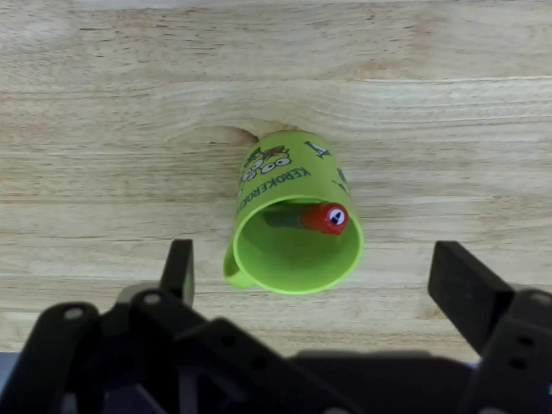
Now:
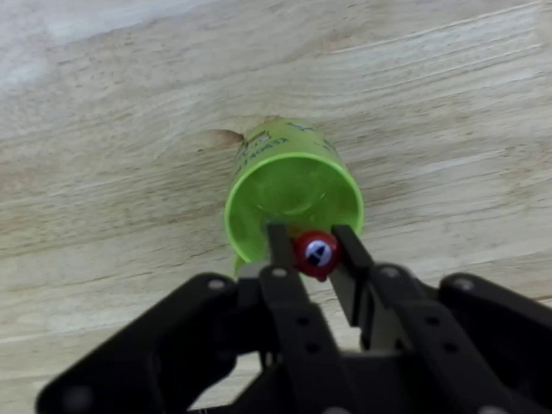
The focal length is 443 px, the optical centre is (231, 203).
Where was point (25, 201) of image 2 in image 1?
[22, 155]
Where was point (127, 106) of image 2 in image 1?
[147, 86]
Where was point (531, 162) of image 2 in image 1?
[510, 212]
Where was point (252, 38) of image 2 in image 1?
[289, 49]
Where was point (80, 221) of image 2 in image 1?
[76, 183]
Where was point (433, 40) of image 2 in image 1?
[462, 90]
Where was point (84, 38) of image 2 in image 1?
[114, 9]
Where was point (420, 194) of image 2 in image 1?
[406, 220]
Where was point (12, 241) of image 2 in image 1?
[3, 188]
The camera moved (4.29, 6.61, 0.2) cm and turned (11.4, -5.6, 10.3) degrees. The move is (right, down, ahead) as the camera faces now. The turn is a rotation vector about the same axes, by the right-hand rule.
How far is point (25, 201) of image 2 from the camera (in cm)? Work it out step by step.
In image 1: (22, 155)
Lens distortion: small
With the camera's turn undone = (22, 155) rotated by (-11.4, 5.6, -10.3) degrees = (74, 276)
Parallax in y = 276 - 201 = 75 px
Pixels from centre = 276 - 203 = 73 px
Depth = (focal length * move down - pixels from centre * move ahead) / parallax = (443 * 6.61 - 73 * 0.2) / 75 = (2928.23 - 14.6) / 75 = 2913.63 / 75 = 38.8 cm
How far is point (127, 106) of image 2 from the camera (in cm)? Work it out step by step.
In image 1: (147, 86)
Lens distortion: small
With the camera's turn undone = (147, 86) rotated by (-11.4, 5.6, -10.3) degrees = (182, 190)
Parallax in y = 190 - 106 = 84 px
Pixels from centre = 190 - 203 = -13 px
Depth = (focal length * move down - pixels from centre * move ahead) / parallax = (443 * 6.61 - (-13) * 0.2) / 84 = (2928.23 - (-2.6)) / 84 = 2930.83 / 84 = 34.9 cm
